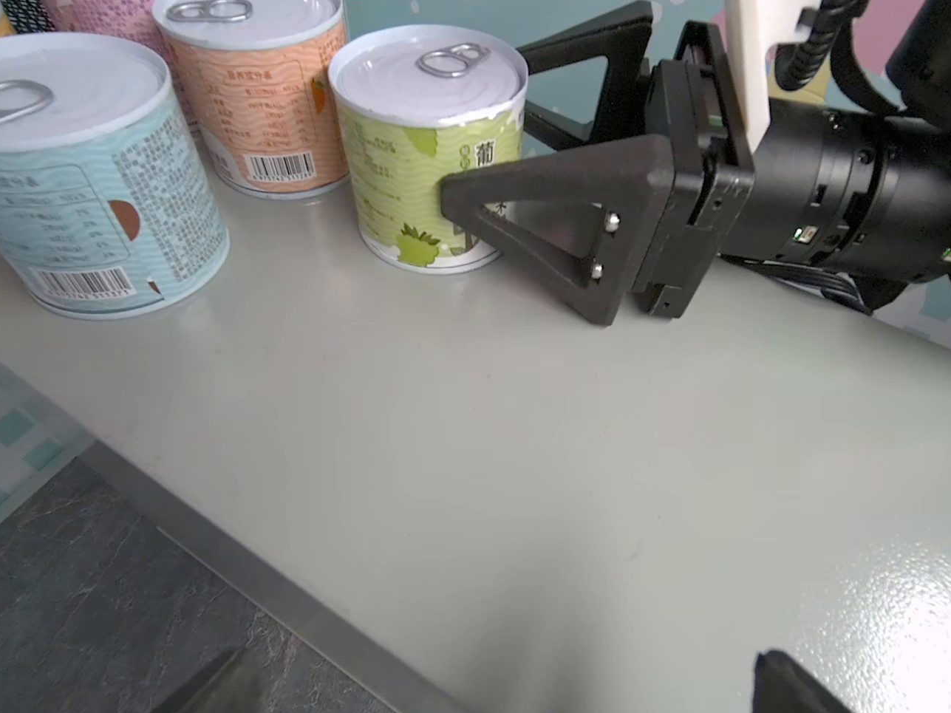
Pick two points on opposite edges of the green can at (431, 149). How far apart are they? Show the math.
True size ≈ 6.6 cm
Edge pixels: (345, 149), (520, 149)
Size in pixels = 520 − 345 = 175 px
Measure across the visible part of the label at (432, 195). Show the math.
True size ≈ 5.3 cm
Edge pixels: (431, 128), (434, 268)
Size in pixels = √((434 − 431)² + (268 − 128)²) = 140 px
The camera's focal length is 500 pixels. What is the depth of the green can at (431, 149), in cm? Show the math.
Depth = focal length × true size / size in pixels = 500 × 6.6 / 175 = 18.9 cm
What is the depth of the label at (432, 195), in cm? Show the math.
Depth = focal length × true size / size in pixels = 500 × 5.3 / 140 = 18.9 cm
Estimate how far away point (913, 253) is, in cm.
18.6
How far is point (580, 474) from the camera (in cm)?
16.6
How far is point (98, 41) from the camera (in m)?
0.180
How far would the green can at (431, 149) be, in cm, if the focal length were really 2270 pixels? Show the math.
Depth = focal length × true size / size in pixels = 2270 × 6.6 / 175 = 85.6 cm
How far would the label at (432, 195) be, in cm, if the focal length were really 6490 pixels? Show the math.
Depth = focal length × true size / size in pixels = 6490 × 5.3 / 140 = 245.7 cm
